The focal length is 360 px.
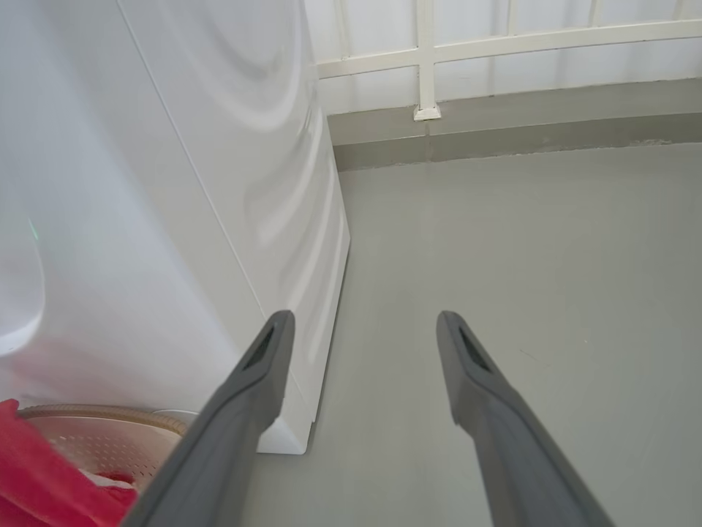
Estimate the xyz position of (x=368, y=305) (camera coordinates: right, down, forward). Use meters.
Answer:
(0.030, 0.076, 0.636)

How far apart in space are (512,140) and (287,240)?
0.798 meters

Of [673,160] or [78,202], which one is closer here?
[78,202]

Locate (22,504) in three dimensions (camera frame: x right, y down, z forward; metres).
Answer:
(-0.270, 0.196, 0.267)

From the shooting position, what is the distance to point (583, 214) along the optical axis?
0.741m

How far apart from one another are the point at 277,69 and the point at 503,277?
48.2 centimetres

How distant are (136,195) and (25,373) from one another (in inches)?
11.93

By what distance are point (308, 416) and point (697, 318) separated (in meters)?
0.582

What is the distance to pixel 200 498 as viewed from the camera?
5.5 cm

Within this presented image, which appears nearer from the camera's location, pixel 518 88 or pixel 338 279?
pixel 338 279

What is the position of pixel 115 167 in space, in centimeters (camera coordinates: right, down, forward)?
(-12.0, -4.8, 18.6)

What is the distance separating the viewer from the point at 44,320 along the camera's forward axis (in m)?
0.281

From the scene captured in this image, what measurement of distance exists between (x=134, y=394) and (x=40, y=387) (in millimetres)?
114

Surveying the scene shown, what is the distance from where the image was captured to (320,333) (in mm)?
516

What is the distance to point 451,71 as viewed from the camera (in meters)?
1.142

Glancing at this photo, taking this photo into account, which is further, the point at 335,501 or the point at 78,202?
the point at 335,501

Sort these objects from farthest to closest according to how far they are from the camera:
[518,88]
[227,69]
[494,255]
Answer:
[518,88] → [494,255] → [227,69]

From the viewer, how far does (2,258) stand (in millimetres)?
268

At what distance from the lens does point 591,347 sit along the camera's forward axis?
0.502m

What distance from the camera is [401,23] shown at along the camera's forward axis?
1.024 metres

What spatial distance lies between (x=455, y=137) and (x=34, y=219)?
3.104ft

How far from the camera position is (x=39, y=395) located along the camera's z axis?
38.3cm

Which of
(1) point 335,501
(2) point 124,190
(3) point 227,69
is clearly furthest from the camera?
(1) point 335,501
